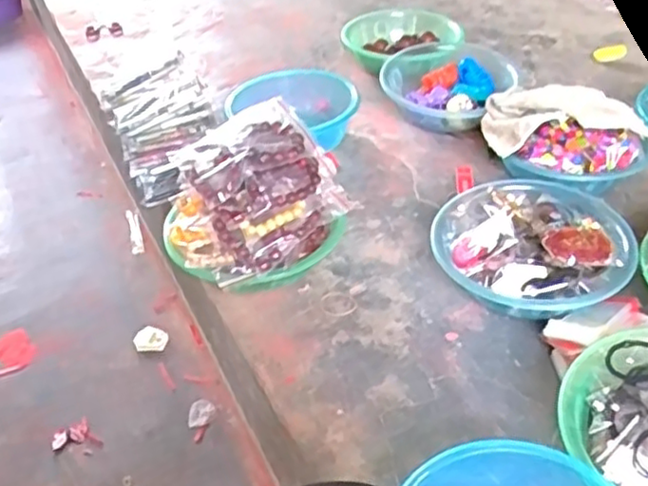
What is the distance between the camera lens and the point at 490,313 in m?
0.82

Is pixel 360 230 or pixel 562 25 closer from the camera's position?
pixel 360 230

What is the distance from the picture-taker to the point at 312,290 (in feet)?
2.84

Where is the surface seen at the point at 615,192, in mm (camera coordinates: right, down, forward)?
(428, -75, 978)

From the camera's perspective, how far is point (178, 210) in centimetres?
87.1

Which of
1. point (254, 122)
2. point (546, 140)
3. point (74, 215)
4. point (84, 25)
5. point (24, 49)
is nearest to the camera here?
point (254, 122)

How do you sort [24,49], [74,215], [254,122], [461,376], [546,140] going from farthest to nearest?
[24,49] > [74,215] > [546,140] > [254,122] > [461,376]

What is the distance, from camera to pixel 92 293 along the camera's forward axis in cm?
115.0

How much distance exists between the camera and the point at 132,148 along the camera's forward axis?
1.09 meters

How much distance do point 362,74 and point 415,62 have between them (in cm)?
11.9

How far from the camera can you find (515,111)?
0.97 metres

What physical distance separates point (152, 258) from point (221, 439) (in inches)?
16.81

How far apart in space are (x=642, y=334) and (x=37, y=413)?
0.81m

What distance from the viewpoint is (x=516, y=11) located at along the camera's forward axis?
5.021 ft

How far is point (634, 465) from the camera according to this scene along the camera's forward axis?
592mm

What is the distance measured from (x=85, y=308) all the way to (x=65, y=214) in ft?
0.95

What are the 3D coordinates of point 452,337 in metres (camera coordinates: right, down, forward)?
(0.155, 0.114, 0.800)

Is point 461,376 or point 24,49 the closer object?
point 461,376

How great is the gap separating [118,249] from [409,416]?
0.73 m

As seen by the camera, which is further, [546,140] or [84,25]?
[84,25]

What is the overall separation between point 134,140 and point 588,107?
70.1 centimetres

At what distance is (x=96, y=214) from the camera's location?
131.9 centimetres

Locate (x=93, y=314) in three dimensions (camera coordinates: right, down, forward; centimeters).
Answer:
(-38.7, 12.1, 111.9)
